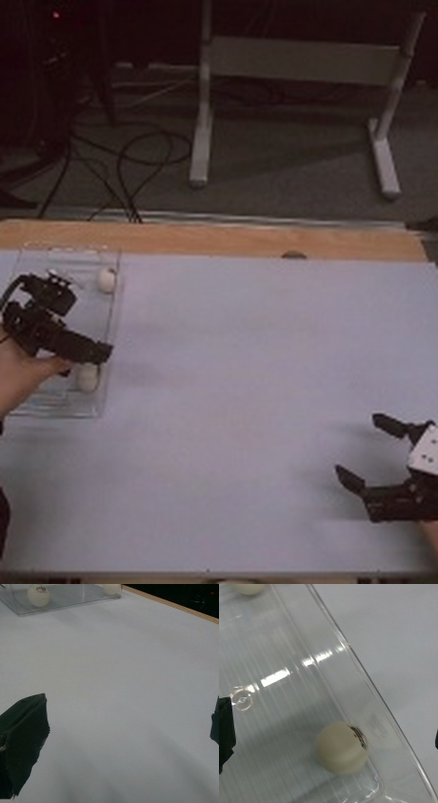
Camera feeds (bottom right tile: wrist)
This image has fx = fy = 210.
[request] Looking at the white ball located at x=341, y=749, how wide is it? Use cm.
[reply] 4.0
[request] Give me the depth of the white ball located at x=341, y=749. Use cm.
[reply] 16.3
